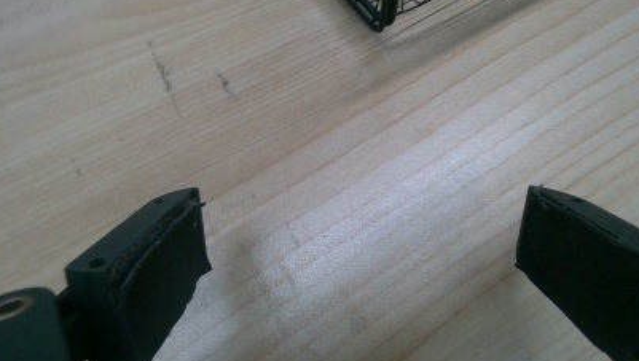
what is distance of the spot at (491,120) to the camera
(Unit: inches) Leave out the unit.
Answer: 5.1
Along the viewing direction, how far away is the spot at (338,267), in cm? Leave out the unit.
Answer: 11.3
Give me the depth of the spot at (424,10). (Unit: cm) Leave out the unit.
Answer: 15.0
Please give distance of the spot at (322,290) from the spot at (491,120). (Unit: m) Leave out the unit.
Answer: 0.088
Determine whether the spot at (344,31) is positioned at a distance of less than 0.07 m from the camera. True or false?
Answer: False.
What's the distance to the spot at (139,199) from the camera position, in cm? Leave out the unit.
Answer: 12.7
